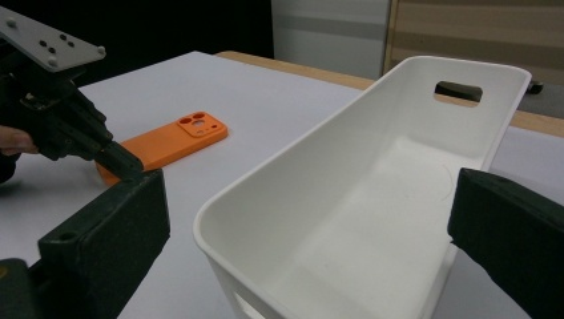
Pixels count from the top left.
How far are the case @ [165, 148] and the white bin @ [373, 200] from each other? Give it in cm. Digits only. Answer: 23.7
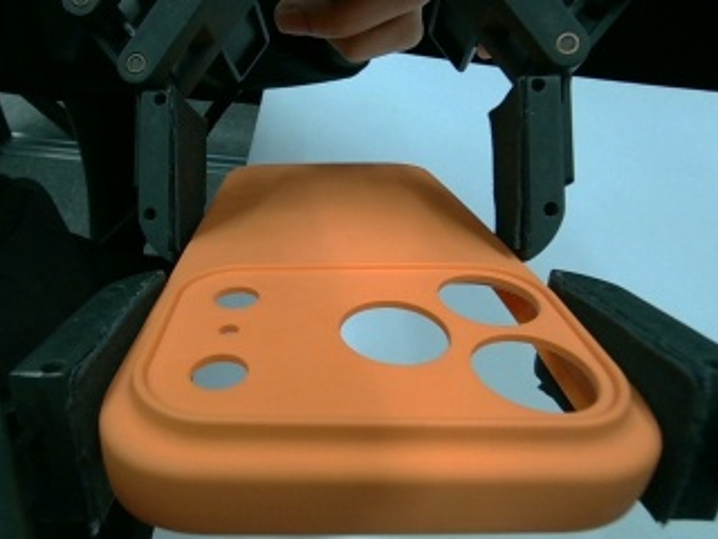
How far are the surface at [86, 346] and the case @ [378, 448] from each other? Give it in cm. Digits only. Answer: 4.0
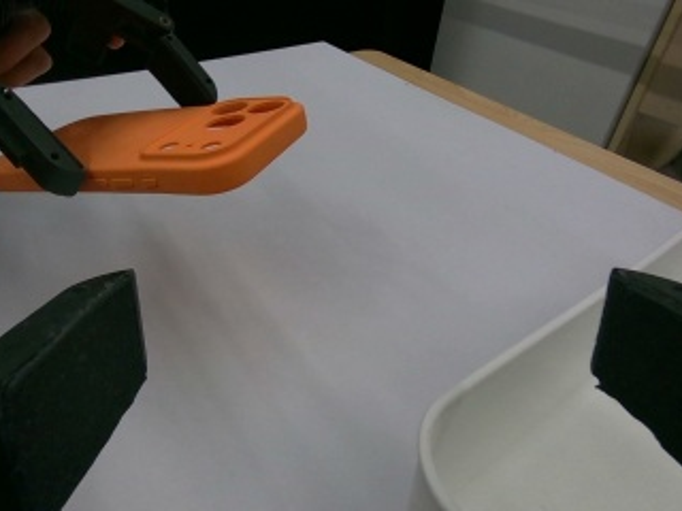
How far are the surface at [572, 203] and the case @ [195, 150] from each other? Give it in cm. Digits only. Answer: 32.1
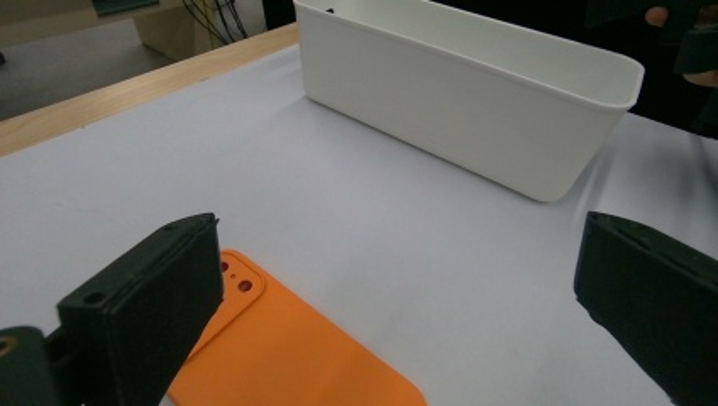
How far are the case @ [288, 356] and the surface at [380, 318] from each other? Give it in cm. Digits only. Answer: 5.7
